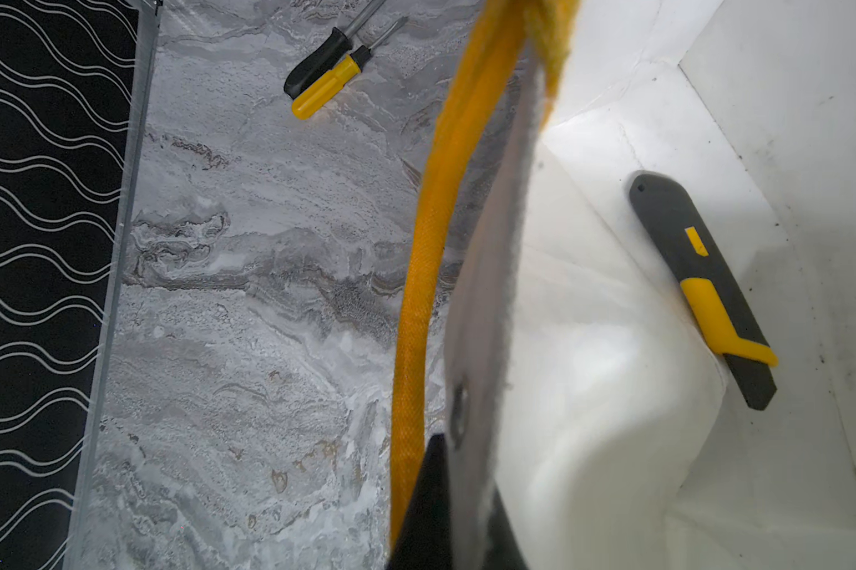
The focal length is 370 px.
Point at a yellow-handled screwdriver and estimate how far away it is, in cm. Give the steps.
Pixel: (332, 81)
Edge pixels: (294, 115), (406, 16)
Size in pixels = sqrt((406 - 294)**2 + (115 - 16)**2) = 149 px
Physical size ~ 14.0 cm
Distance from the camera = focal length * physical size / size in pixels = 370 * 14.0 / 149 = 34.8 cm
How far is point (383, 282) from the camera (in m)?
0.32
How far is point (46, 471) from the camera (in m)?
0.32
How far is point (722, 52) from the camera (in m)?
0.24
